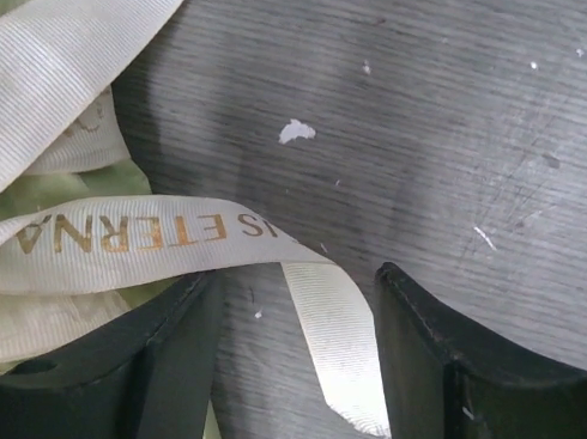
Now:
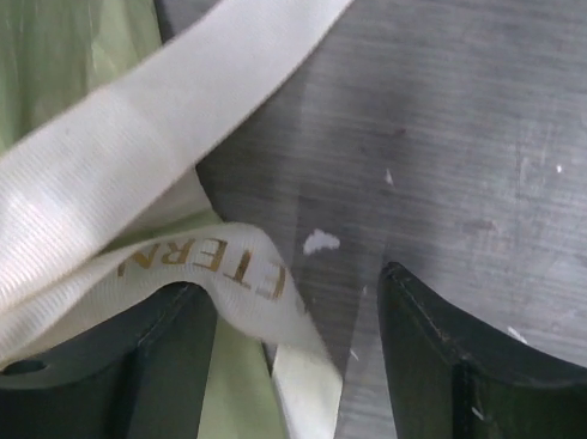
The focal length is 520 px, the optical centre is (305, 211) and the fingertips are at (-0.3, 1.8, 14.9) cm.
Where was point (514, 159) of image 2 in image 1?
[490, 54]
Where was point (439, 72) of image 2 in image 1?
out of view
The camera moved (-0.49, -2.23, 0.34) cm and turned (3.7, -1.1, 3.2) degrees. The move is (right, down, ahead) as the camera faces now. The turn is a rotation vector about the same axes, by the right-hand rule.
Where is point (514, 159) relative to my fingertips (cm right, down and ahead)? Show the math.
Match in image 1: (490, 54)
Lens distortion: small
Without the rotation = (490, 54) rotated by (-3.7, 1.1, -3.2) degrees = (490, 79)
Parallax in y = 79 - 159 = -80 px
Pixels from centre = 79 - 211 = -132 px
Depth = (focal length * move down - pixels from centre * move ahead) / parallax = (520 * (-2.23) - (-132) * 0.34) / (-80) = (-1159.6 - (-44.88)) / (-80) = -1114.72 / (-80) = 13.9 cm
Right of the camera = (x - centre x) * depth / focal length = (514 - 305) * 13.9 / 520 = 5.6 cm
Down from the camera = (y - centre y) * depth / focal length = (159 - 211) * 13.9 / 520 = -1.4 cm
Offset = (right, down, depth) - fingertips = (5.6, -1.4, 13.9) - (-0.3, 1.8, 14.9) = (5.9, -3.2, -1.0) cm
Is that point where the fingertips would close? no
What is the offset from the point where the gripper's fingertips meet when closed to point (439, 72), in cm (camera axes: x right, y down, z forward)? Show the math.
Match in image 1: out of view, so can't triangulate
Depth by eye ~ 13.4 cm
Right of the camera = (x - centre x) * depth / focal length = (439 - 305) * 13.4 / 520 = 3.5 cm
Down from the camera = (y - centre y) * depth / focal length = (72 - 211) * 13.4 / 520 = -3.6 cm
Offset = (right, down, depth) - fingertips = (3.5, -3.6, 13.4) - (-0.3, 1.8, 14.9) = (3.8, -5.4, -1.5) cm
Is that point where the fingertips would close? no
